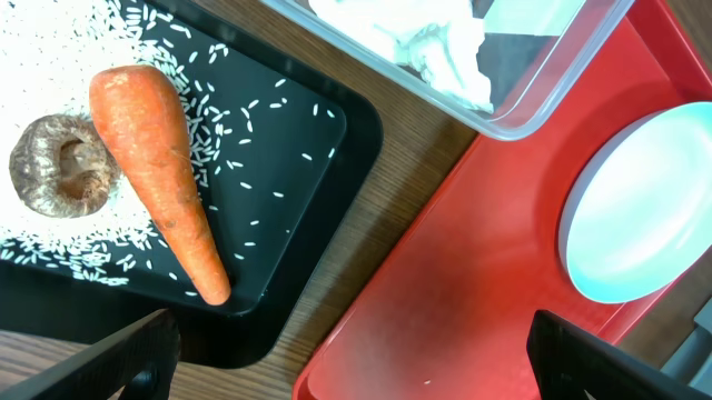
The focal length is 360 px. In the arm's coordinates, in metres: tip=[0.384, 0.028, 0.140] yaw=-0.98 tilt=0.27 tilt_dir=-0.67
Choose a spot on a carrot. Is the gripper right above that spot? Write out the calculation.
Carrot: at (137, 110)
Spot straight below the gripper: (295, 171)
Gap right in the picture ≈ -0.071 m
Gap up in the picture ≈ 0.045 m
Picture right, in the arm's axes = (cos(yaw), sin(yaw)) = (cos(-0.98), sin(-0.98)) = (0.557, -0.830)
Picture up, in the arm's axes = (-sin(yaw), cos(yaw)) = (0.830, 0.557)
Move = gap right * picture right + gap up * picture up = -0.071 * (0.557, -0.830) + 0.045 * (0.830, 0.557) = (-0.002, 0.084) m
New position = tip + move = (0.384, 0.028) + (-0.002, 0.084) = (0.382, 0.112) m
Distance to move = sqrt((-0.002)^2 + 0.084^2) = 0.084 m
Lined up (within 0.02 m)? 0.084 >= 0.02, so no
